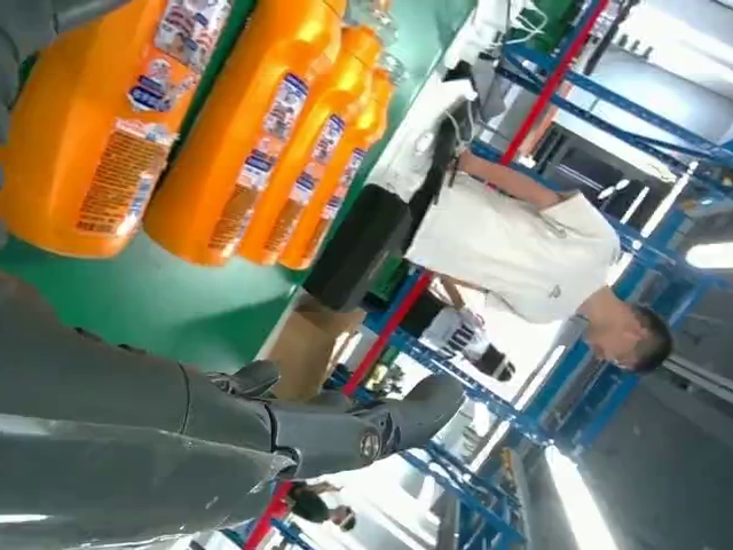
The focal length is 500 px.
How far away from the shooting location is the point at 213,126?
0.38m

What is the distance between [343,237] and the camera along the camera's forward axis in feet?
3.08

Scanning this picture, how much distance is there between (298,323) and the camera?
3.358ft

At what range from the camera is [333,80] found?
0.48m

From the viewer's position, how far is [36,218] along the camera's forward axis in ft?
0.84

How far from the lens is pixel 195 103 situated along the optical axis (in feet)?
1.31

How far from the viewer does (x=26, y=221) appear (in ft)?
0.84

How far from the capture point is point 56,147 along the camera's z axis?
25.2 centimetres
